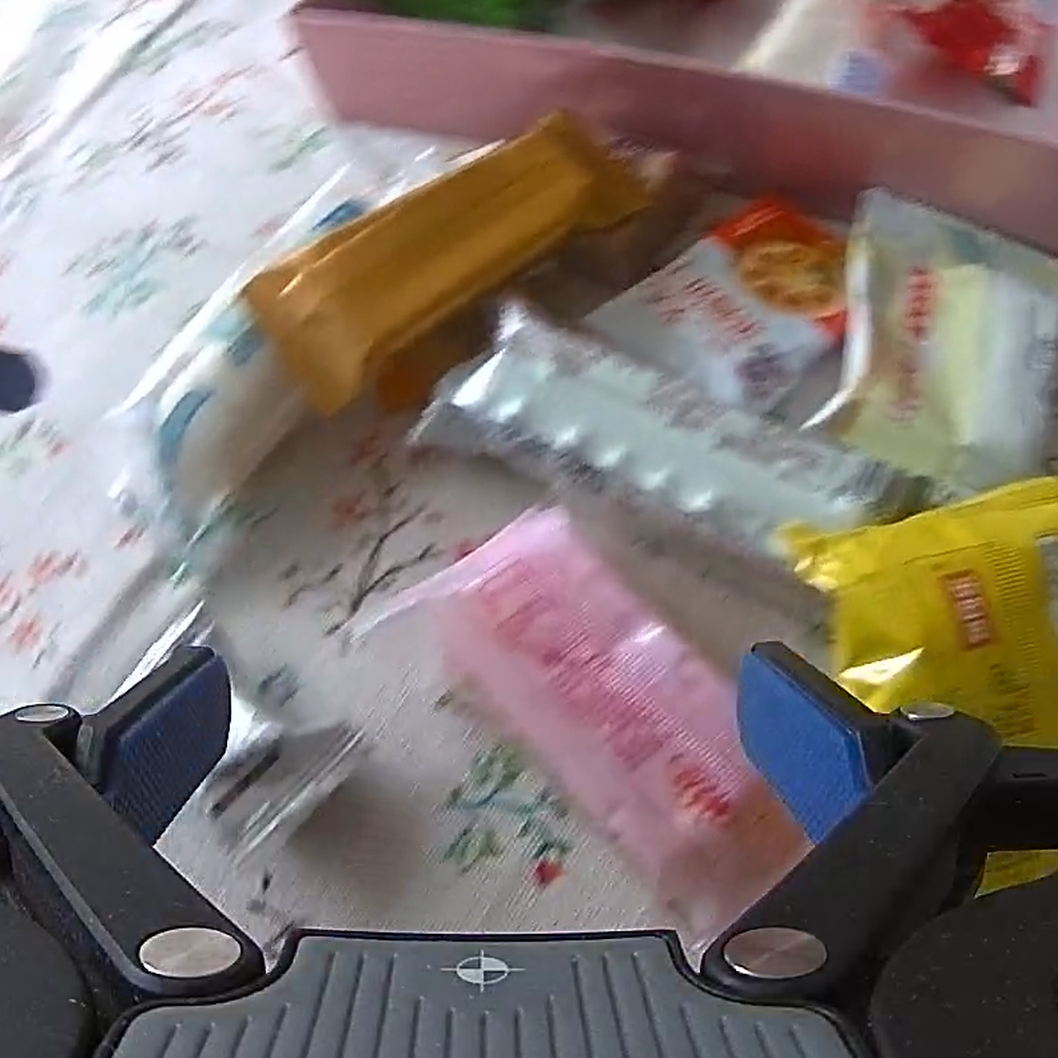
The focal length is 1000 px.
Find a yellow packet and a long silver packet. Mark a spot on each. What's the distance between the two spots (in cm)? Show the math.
Yellow packet: at (384, 279), depth ≈ 24.0 cm
Long silver packet: at (553, 406), depth ≈ 21.9 cm
Offset in the image plane ≈ 5.0 cm
Depth offset = 24.0 - 21.9 = 2.1 cm
Total distance = √(offset in the image plane² + depth offset²) = √(5.0² + 2.1²) = 5.4 cm
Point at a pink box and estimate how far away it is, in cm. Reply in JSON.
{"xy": [643, 68], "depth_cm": 26.0}
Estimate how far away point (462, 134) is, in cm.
31.8
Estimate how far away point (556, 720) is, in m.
0.179
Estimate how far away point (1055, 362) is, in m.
0.214
